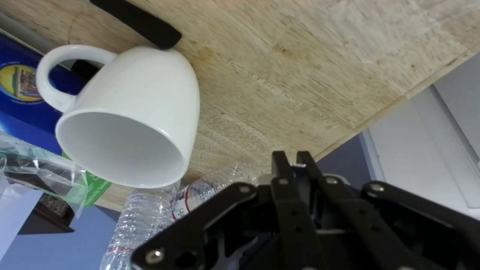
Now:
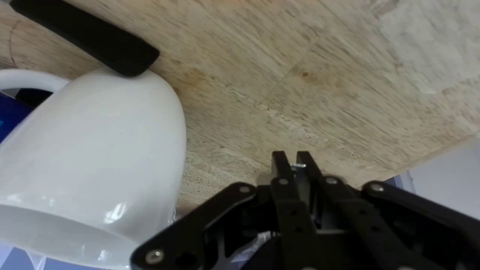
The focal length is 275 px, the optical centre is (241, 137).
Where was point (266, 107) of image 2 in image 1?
[257, 77]
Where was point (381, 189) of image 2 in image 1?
on the gripper
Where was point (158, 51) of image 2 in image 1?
[181, 34]
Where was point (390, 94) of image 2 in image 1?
[343, 64]
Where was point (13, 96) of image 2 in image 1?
[69, 69]
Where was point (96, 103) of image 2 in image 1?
[146, 64]
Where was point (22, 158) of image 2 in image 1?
[109, 91]
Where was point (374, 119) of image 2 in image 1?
[333, 85]
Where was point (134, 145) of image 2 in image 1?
[171, 91]
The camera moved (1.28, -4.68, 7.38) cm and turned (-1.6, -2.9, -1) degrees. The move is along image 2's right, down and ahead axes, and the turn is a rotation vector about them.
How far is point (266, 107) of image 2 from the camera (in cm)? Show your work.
In image 1: (257, 77)
Lens distortion: small
Corrected for the turn = (257, 77) rotated by (1.6, 2.9, 1) degrees = (272, 69)
Parallax in y = 69 - 107 = -38 px
Pixels from centre = 69 - 137 = -68 px
Depth = (focal length · move down - pixels from centre · move ahead) / parallax = (275 · (-4.68) - (-68) · 7.38) / (-38) = (-1287 - (-501.84)) / (-38) = -785.16 / (-38) = 20.7 cm
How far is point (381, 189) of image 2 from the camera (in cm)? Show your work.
In image 1: it moves with the camera, so can't triangulate
Depth by eye ≈ 11.8 cm
